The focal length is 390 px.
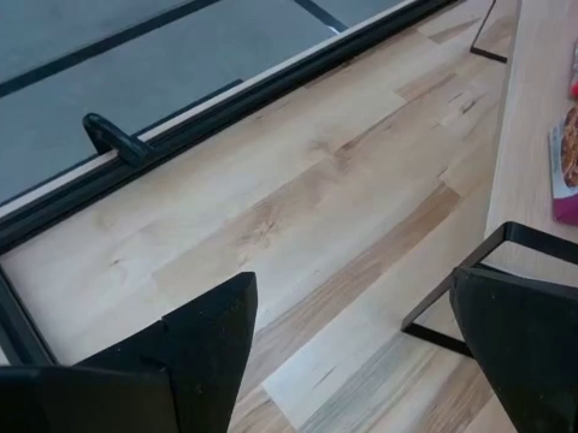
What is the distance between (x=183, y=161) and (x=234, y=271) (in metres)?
0.125

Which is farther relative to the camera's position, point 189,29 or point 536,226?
point 189,29

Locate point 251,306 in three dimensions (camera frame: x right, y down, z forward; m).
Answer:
(-0.010, 0.023, 0.103)

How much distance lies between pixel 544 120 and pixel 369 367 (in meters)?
0.225

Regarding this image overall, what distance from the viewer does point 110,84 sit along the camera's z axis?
147.6cm

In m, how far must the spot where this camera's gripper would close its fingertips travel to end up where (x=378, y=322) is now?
0.239

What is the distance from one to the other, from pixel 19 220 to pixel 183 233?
13.2cm

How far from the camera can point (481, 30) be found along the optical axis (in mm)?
531

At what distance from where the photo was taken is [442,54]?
0.502 m

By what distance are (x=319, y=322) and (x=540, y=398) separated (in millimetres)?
264

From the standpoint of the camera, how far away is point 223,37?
1.638m

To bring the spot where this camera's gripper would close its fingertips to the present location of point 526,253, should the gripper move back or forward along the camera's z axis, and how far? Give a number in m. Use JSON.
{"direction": "forward", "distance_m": 0.094}

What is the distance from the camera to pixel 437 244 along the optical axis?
14.49 inches

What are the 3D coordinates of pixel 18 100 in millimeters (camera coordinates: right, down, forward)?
(-937, -403, 1415)

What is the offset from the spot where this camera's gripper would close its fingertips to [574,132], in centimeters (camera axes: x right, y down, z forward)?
(15.1, -7.0, 10.9)

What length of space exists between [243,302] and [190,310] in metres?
0.017

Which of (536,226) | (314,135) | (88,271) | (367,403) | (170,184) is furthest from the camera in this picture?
(314,135)

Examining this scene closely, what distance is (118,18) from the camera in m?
1.650

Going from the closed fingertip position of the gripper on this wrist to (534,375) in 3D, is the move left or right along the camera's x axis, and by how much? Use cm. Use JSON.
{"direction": "right", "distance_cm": 2.8}

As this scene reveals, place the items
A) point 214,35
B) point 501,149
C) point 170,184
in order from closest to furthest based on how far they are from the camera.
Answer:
point 501,149 → point 170,184 → point 214,35

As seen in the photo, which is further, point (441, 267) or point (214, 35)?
point (214, 35)

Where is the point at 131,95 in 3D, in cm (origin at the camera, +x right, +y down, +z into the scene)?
(-56.9, -44.0, 145.7)

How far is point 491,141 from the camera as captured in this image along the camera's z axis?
1.437ft

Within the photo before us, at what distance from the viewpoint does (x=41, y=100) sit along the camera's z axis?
1.422 m

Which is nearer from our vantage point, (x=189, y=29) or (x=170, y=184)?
(x=170, y=184)

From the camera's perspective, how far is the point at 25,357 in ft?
0.922
